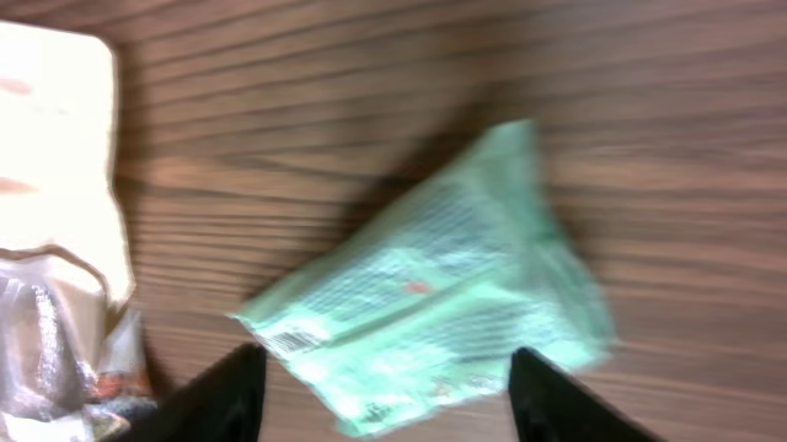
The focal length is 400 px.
In the pointing direction, the distance still to close between the jaws and the crinkled teal plastic packet is 2.7 cm.
To bring the tool in line with the crinkled teal plastic packet, nudge it right.
